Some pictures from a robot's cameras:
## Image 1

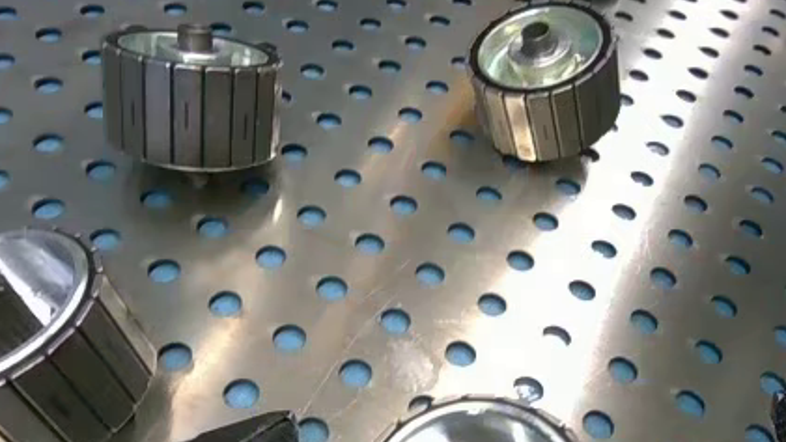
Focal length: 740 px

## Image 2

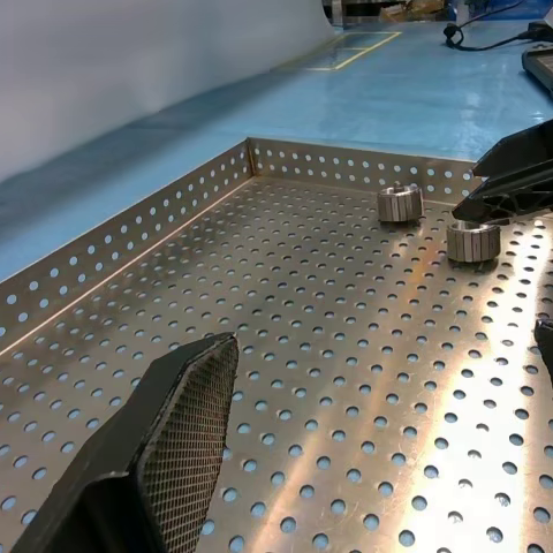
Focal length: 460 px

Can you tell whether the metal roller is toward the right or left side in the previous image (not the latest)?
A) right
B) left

B

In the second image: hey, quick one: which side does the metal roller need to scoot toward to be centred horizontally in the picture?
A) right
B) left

B

